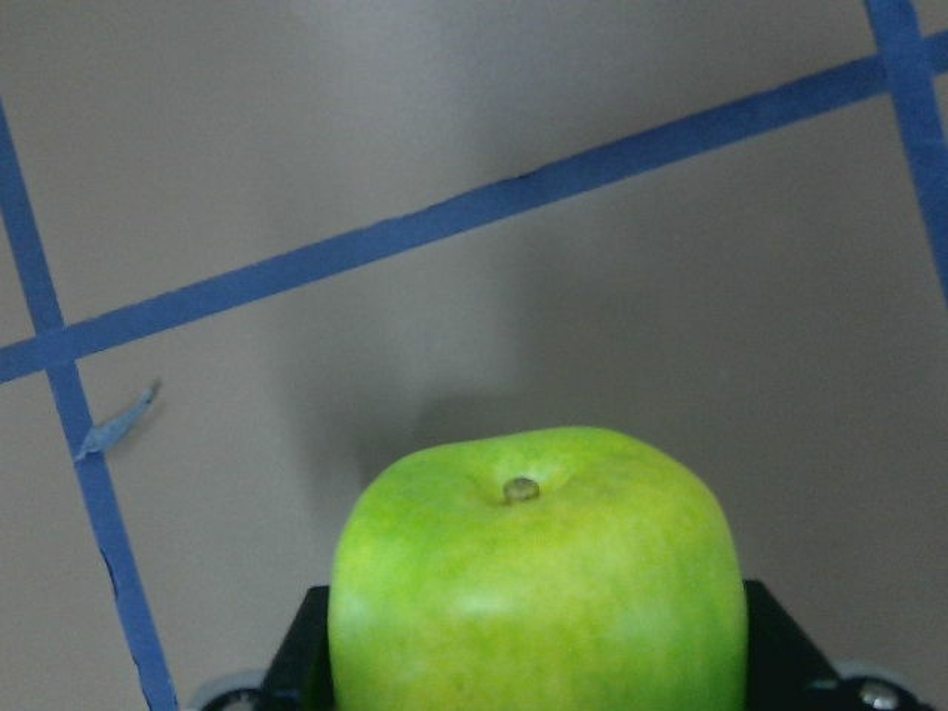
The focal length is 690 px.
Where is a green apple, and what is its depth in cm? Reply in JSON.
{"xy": [548, 569], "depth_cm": 12.1}
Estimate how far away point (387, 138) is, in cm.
18.5
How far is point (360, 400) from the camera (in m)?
0.188
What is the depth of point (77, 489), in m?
0.200
